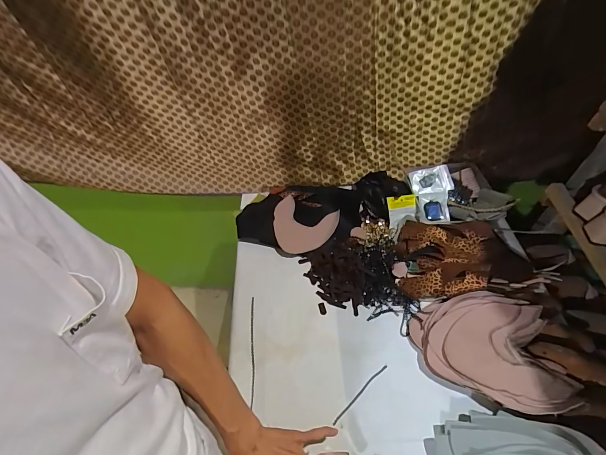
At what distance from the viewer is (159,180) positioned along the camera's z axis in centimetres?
102.7

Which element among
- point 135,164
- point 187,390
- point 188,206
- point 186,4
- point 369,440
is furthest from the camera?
point 188,206

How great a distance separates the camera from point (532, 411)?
520 millimetres

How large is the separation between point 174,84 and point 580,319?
1.06 meters

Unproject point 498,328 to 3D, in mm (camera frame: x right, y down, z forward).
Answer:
(374, 193, 606)

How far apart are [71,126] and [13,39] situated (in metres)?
0.23

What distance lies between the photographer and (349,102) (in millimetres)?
817

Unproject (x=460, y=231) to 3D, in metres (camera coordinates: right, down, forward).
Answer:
(0.354, 0.009, 0.713)

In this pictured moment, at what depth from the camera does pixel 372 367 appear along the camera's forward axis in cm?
61.5

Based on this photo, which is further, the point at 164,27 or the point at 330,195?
the point at 330,195

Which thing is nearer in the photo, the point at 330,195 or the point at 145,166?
the point at 330,195

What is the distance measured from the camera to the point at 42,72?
773 millimetres

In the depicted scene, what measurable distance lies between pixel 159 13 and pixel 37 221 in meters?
0.61

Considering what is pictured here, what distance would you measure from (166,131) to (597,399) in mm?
1098

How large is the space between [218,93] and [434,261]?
2.148 feet

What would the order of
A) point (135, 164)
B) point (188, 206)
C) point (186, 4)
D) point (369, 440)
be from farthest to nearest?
point (188, 206)
point (135, 164)
point (186, 4)
point (369, 440)

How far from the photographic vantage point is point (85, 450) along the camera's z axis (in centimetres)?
21.8

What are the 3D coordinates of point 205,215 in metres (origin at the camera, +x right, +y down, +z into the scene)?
(-0.362, -0.046, 1.179)

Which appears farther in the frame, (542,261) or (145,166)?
(145,166)

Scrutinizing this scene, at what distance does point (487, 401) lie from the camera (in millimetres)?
558

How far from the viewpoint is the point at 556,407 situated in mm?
514

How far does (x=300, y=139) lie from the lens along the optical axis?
35.41 inches

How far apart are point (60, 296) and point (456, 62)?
32.78 inches
